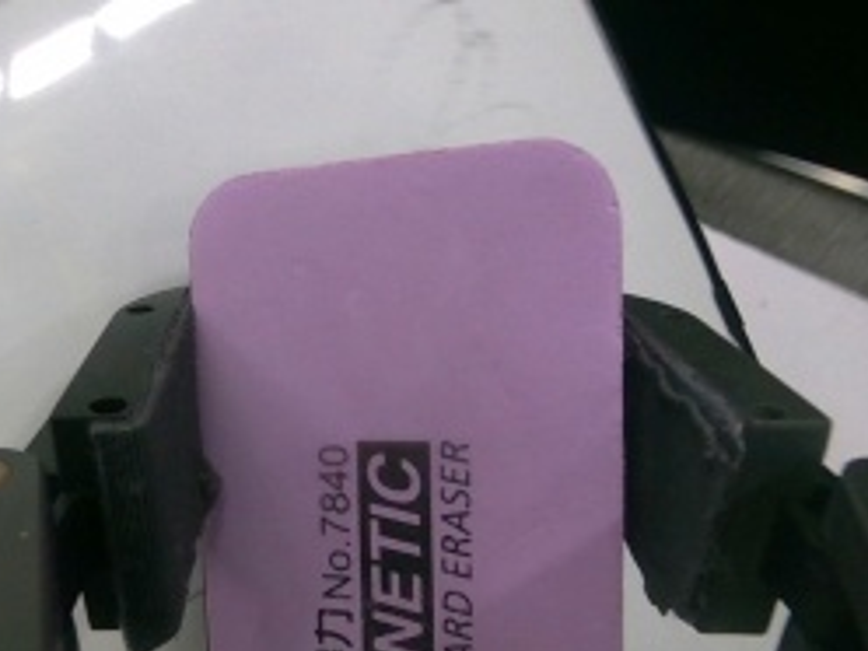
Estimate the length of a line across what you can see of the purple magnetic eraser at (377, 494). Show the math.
Physical size ≈ 5.1 cm
Opposite edges: (217, 499), (619, 487)
Apparent size = √((619 - 217)² + (499 - 487)²) = 402 px
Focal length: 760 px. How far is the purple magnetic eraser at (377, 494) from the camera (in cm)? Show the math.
Distance = focal length · physical size / apparent size = 760 · 5.1 / 402 = 9.6 cm
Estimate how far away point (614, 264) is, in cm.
8.7
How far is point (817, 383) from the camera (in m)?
0.31
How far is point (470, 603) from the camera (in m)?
0.10
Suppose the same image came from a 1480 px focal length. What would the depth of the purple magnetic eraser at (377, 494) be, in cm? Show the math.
Distance = focal length · physical size / apparent size = 1480 · 5.1 / 402 = 18.8 cm
